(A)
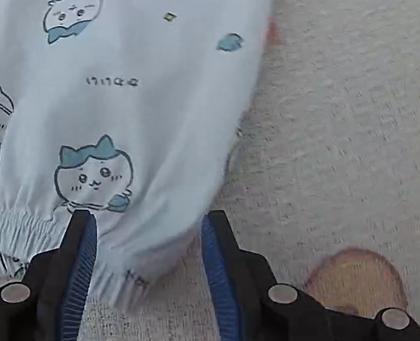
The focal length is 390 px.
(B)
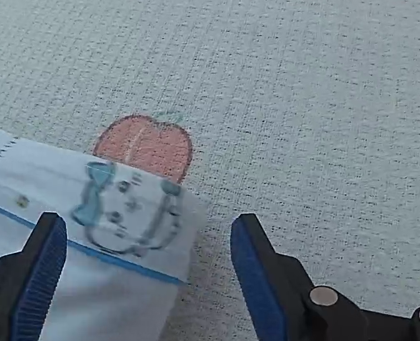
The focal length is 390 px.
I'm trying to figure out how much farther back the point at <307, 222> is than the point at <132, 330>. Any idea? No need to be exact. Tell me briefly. Estimated 4 cm.
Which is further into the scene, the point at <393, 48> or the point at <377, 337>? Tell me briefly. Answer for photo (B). My answer is the point at <393, 48>.
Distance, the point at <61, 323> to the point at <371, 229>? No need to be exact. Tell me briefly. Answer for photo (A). Just about 13 cm.
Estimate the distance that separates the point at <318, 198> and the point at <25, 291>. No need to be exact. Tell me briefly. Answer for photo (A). That's roughly 12 cm.
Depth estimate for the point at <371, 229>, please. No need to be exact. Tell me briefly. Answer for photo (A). Depth: 15 cm.
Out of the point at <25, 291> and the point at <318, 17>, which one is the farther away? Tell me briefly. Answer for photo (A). The point at <318, 17> is farther.
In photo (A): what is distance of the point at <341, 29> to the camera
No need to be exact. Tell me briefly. The camera is 16 cm from the point at <341, 29>.
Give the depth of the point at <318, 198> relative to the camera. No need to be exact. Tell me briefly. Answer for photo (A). Roughly 16 cm.
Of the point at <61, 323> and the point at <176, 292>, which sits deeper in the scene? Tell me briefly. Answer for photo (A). The point at <176, 292> is farther.
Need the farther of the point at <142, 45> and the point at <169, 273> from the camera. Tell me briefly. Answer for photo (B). Probably the point at <142, 45>.
